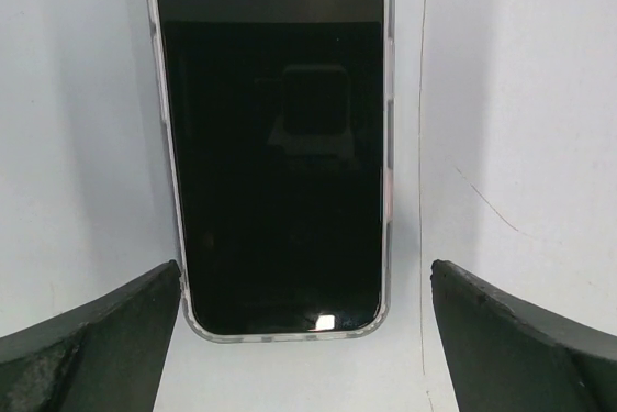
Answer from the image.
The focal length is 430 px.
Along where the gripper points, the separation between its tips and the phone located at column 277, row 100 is 1.4 in.
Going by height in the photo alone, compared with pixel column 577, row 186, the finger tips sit lower.
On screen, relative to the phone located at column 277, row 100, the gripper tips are lower.
